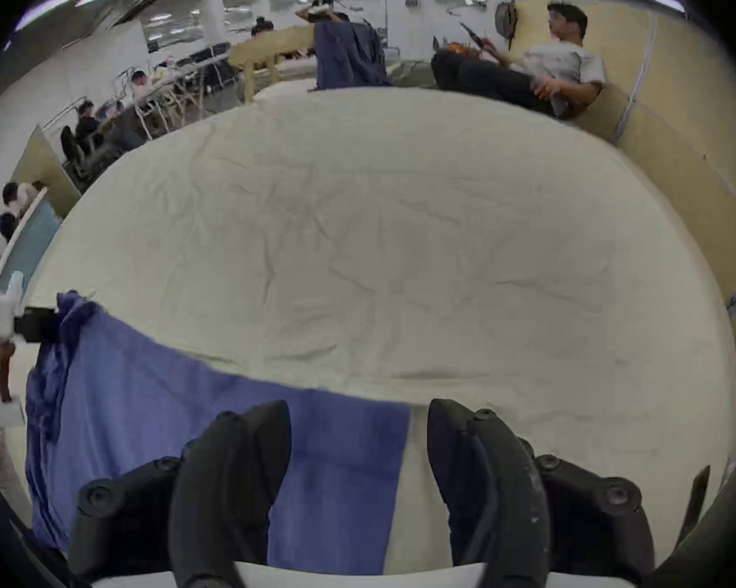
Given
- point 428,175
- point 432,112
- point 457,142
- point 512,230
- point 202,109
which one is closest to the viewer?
point 512,230

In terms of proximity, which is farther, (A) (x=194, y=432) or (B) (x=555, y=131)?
(B) (x=555, y=131)

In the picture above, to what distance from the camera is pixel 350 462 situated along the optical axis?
0.126 metres

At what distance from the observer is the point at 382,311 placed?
0.179 metres

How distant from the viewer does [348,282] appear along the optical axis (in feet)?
0.635

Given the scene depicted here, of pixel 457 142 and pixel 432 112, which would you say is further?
pixel 432 112

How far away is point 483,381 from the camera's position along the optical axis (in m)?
0.147

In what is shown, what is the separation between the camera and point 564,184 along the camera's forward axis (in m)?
0.272

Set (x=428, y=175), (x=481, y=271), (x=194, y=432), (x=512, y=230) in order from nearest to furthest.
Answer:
1. (x=194, y=432)
2. (x=481, y=271)
3. (x=512, y=230)
4. (x=428, y=175)

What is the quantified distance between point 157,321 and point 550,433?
13.42 inches

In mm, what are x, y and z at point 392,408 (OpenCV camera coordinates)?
(15, 71, 142)

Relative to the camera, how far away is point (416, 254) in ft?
0.675

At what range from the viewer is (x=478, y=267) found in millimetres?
196

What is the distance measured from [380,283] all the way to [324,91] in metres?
0.665

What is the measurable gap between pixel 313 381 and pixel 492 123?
1.804 ft

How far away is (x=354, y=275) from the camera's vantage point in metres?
0.197

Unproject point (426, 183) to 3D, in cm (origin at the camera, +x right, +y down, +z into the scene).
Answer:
(6.7, -12.5, 26.0)

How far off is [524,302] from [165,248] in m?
0.384

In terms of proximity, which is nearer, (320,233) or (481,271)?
(481,271)

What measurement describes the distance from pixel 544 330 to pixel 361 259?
0.527 ft

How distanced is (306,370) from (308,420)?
0.034m

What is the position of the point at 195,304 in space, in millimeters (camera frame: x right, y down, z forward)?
(-156, 10, 190)

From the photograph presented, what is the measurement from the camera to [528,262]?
0.197 metres
